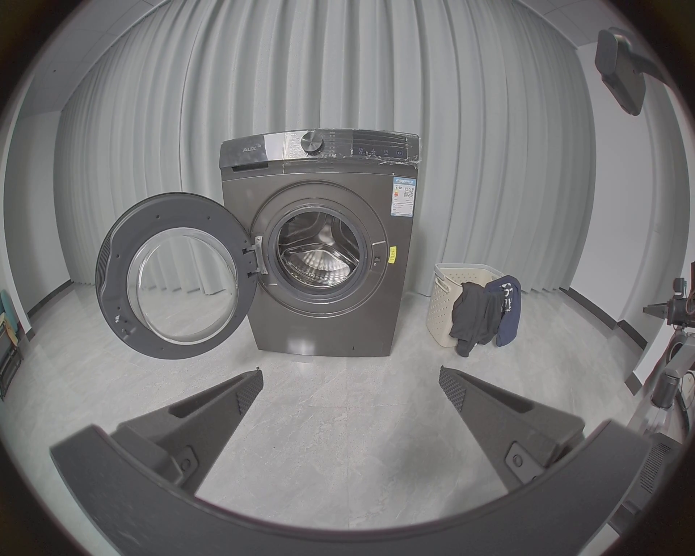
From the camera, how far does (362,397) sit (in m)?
0.62

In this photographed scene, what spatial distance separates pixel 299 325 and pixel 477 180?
1.24 metres

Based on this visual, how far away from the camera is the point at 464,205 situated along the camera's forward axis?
1.01 m

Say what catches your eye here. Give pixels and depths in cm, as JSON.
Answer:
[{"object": "machine", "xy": [325, 245], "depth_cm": 84.4}]

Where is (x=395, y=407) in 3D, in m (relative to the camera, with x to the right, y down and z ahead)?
(0.173, 0.461, 0.576)

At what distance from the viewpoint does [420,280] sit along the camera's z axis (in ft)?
4.09

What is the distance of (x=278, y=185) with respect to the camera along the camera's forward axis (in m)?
0.49

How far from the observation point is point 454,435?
0.46m

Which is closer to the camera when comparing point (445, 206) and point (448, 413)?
point (448, 413)

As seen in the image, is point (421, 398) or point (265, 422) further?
point (421, 398)

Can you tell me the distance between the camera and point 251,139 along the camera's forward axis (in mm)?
426

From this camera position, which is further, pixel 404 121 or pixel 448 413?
pixel 404 121

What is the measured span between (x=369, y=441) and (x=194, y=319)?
113.6 cm

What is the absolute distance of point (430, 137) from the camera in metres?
0.88

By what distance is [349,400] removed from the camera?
609 mm

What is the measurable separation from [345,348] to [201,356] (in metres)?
0.69

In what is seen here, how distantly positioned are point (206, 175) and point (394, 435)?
5.015 ft

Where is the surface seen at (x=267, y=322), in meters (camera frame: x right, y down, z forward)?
(-0.313, 0.176, 0.700)
